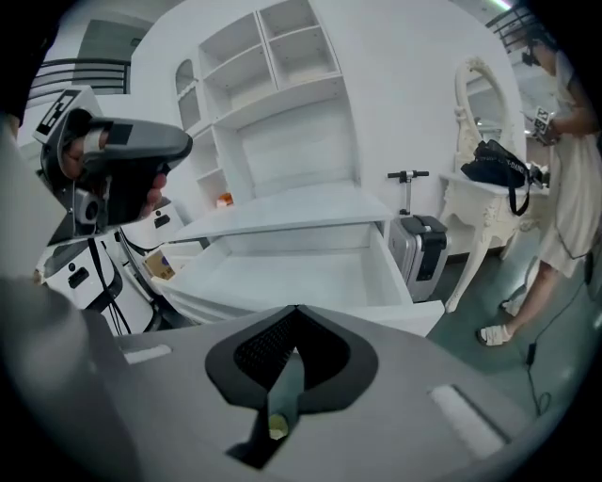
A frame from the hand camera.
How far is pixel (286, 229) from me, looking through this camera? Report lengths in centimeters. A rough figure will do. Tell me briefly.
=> Pixel (286, 229) sits about 44 cm away.
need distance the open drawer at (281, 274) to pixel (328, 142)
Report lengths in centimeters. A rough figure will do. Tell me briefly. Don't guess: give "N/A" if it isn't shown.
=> About 76 cm, straight-line.
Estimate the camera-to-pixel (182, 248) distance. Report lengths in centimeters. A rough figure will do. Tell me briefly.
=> Maybe 48 cm.
